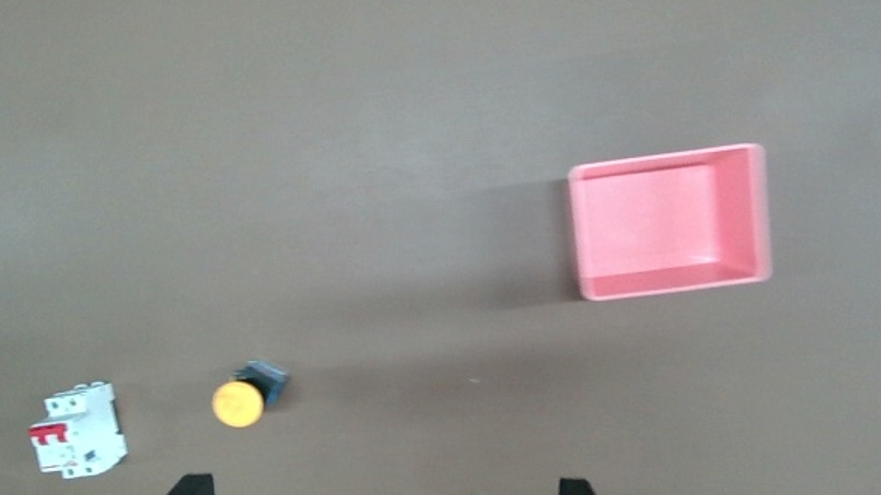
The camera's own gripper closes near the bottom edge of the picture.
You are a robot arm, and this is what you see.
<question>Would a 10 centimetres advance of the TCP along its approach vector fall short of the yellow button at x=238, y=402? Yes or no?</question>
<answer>yes</answer>
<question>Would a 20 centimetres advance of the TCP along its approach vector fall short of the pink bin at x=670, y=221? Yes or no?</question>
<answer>yes</answer>
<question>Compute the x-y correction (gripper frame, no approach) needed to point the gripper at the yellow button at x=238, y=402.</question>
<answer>The gripper should go 5.6 inches to the left and 2.9 inches down.</answer>
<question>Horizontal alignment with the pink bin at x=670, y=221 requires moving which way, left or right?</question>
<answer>The pink bin at x=670, y=221? right.</answer>
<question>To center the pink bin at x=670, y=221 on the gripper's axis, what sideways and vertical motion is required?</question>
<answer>In the gripper's frame, pointing the fingers straight at the pink bin at x=670, y=221 calls for a shift of 9.0 inches to the right and 2.8 inches up.</answer>
